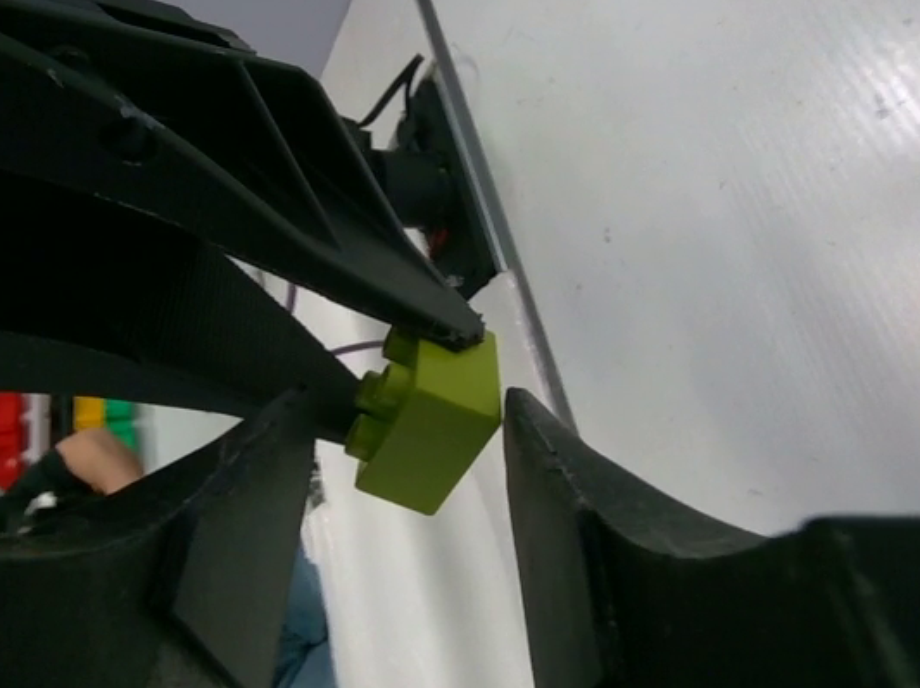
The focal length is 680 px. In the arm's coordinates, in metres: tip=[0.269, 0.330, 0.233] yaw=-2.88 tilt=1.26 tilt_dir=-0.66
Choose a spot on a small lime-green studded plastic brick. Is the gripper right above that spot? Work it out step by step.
Small lime-green studded plastic brick: pixel (430, 411)
Going straight down, the gripper lands at: (407, 397)
Offset right in the picture ≈ 0.017 m
Offset up in the picture ≈ -0.001 m
Picture right, in the arm's axes = (cos(yaw), sin(yaw)) = (cos(-2.88), sin(-2.88)) = (-0.966, -0.259)
Picture up, in the arm's axes = (-sin(yaw), cos(yaw)) = (0.259, -0.966)
Move = offset right × picture right + offset up × picture up = 0.017 × (-0.966, -0.259) + (-0.001) × (0.259, -0.966) = (-0.017, -0.003) m
Target = tip + move = (0.269, 0.330) + (-0.017, -0.003) = (0.252, 0.327) m
Distance to move = √((-0.017)² + (-0.003)²) = 0.017 m
Lined up (within 0.02 m)? 0.017 < 0.02, so yes
